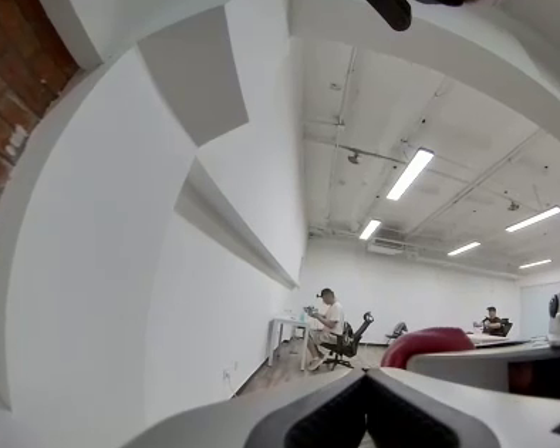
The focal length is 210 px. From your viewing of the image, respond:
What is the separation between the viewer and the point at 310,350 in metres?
2.96

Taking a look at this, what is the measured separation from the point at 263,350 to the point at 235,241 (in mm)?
1927

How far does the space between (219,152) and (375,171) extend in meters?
2.87

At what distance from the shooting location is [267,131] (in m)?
1.56

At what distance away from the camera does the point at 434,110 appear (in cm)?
189.3

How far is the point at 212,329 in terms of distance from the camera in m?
1.42

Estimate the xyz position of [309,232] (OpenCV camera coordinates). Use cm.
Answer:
(73.6, 21.0, 560.5)

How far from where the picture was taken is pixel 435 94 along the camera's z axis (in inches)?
67.19

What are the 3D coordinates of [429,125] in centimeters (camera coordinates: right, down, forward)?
(166.6, -127.8, 208.7)

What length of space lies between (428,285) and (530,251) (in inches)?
118.48

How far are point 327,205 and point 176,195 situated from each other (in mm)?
3986

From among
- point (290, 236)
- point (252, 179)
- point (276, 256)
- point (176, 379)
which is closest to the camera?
point (176, 379)

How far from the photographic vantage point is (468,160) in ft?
7.32

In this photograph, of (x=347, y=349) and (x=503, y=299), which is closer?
(x=347, y=349)

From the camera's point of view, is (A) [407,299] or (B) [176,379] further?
(A) [407,299]

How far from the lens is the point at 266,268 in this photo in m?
2.71

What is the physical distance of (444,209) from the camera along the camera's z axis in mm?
3387

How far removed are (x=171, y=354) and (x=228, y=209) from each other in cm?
80.2

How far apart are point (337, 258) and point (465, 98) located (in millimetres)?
4287

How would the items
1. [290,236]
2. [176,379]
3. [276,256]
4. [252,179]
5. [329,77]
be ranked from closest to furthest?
[176,379]
[252,179]
[329,77]
[276,256]
[290,236]

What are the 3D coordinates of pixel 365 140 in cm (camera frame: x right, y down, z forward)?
(106.2, -115.8, 266.6)

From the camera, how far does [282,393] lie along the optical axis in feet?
0.23

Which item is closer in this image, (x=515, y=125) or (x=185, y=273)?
(x=185, y=273)
